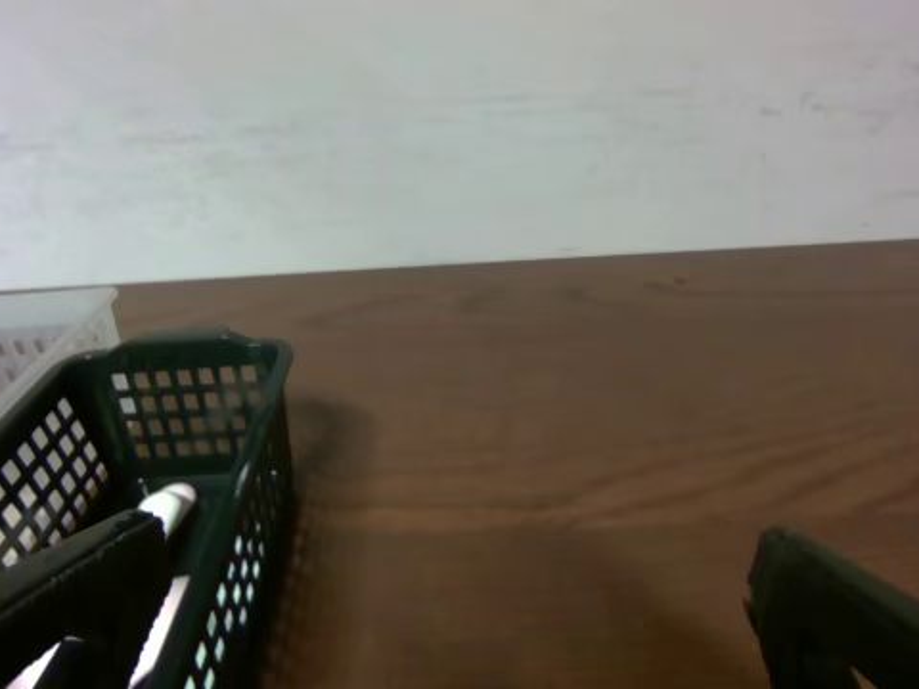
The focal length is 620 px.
Question: Please report the left/right offset of the black basket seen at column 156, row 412 from the gripper.
[1] left by 16.8 centimeters
[2] right by 16.8 centimeters
Answer: 1

Question: How far off is the black basket from whoever took this picture?
[1] 34.6 centimeters
[2] 21.4 centimeters
Answer: 1

